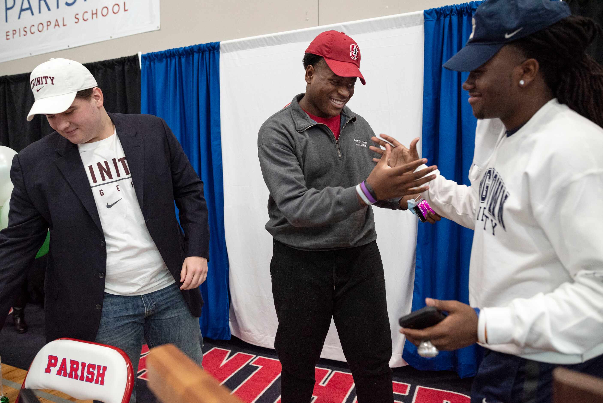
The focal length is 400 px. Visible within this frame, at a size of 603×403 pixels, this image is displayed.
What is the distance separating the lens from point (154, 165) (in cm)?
162

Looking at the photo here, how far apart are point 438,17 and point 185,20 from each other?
2.04 metres

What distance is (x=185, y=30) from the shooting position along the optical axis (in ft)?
11.0

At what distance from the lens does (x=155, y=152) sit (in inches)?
64.8

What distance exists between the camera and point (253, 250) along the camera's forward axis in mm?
3006

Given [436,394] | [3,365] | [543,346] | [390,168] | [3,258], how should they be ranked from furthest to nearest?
1. [3,365]
2. [436,394]
3. [3,258]
4. [390,168]
5. [543,346]

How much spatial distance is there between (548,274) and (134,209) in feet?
4.52

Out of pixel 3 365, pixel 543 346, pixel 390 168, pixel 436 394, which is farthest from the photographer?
pixel 3 365

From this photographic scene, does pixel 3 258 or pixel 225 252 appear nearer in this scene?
pixel 3 258

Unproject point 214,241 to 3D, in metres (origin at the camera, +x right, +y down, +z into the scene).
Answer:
(-0.69, 0.31, 3.18)

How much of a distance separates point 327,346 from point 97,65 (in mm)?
3065

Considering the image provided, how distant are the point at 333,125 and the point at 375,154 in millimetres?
234

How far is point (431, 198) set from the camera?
4.45 feet

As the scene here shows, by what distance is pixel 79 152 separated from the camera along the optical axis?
1555 millimetres

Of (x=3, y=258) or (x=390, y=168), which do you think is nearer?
(x=390, y=168)

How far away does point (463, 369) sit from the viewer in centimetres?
245

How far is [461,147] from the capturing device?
246cm

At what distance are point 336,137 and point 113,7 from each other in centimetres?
309

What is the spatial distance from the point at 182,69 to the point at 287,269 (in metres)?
2.21

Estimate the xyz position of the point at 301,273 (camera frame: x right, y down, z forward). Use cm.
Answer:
(0, 28, 156)

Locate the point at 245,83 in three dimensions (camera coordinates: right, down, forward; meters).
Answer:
(-0.41, -0.86, 2.95)

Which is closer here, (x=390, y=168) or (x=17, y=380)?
(x=390, y=168)

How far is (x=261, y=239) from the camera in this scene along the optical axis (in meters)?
2.97
